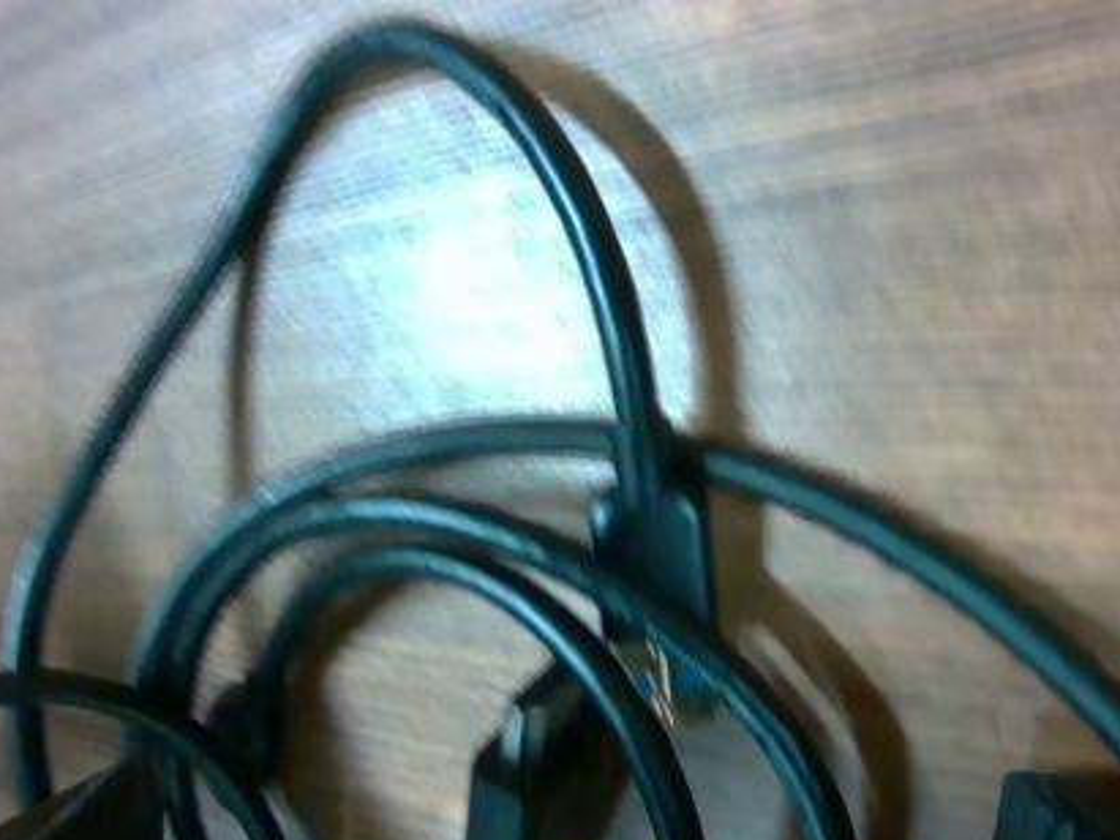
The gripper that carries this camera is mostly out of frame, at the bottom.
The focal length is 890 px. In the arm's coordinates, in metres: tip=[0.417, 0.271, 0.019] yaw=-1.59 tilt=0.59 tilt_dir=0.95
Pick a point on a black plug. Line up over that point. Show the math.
Black plug: at (549, 767)
Spot straight below the gripper: (664, 751)
Offset right in the image ~ -0.015 m
Offset up in the image ~ -0.004 m
Image right, in the arm's axes = (cos(yaw), sin(yaw)) = (cos(-1.59), sin(-1.59)) = (-0.019, -1.000)
Image up, in the arm's axes = (-sin(yaw), cos(yaw)) = (1.000, -0.019)
Move = offset right * image right + offset up * image up = -0.015 * (-0.019, -1.000) + (-0.004) * (1.000, -0.019) = (-0.004, 0.015) m
Goal = tip + move = (0.417, 0.271) + (-0.004, 0.015) = (0.413, 0.286) m
Length of the move = sqrt((-0.004)**2 + 0.015**2) = 0.016 m
Already lined up (within 0.02 m)? 0.016 < 0.02, so yes
